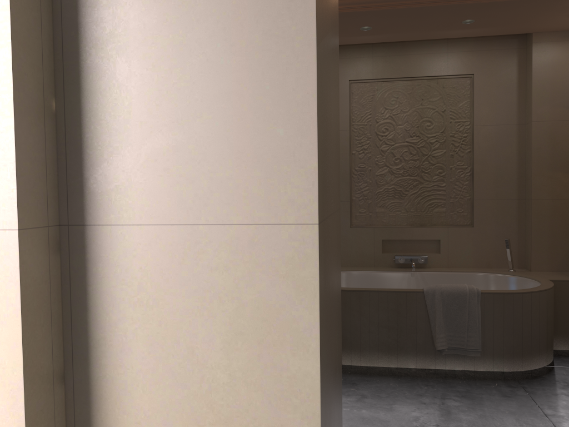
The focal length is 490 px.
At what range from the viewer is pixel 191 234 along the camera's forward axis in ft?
2.85

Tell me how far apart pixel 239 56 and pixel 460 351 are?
3.02m

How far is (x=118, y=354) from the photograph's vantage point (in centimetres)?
90

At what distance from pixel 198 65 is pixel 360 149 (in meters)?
3.71

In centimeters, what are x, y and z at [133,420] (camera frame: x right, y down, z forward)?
(-28, 38, 90)

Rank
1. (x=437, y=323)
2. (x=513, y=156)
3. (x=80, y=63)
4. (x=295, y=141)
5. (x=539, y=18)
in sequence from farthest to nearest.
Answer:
(x=513, y=156)
(x=539, y=18)
(x=437, y=323)
(x=80, y=63)
(x=295, y=141)

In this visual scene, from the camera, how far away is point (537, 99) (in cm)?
404

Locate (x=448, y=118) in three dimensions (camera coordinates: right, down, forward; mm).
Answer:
(1441, -831, 4324)

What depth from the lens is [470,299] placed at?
3.27 m

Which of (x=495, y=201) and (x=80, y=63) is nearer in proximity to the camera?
(x=80, y=63)

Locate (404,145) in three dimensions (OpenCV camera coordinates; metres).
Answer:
(1.07, -0.61, 4.39)

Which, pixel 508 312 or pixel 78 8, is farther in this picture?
pixel 508 312

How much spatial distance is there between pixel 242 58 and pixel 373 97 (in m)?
3.76

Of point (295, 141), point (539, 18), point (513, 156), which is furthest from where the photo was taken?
point (513, 156)

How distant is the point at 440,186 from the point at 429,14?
1.48 metres

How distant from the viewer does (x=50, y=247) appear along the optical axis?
34.7 inches

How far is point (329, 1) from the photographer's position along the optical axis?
3.83ft

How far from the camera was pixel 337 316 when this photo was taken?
140 centimetres

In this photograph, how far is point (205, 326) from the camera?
0.87m

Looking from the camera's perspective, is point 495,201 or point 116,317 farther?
point 495,201

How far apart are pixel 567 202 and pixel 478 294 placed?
55.7 inches

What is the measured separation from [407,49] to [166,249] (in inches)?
157

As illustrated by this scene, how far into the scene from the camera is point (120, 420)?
0.91 m
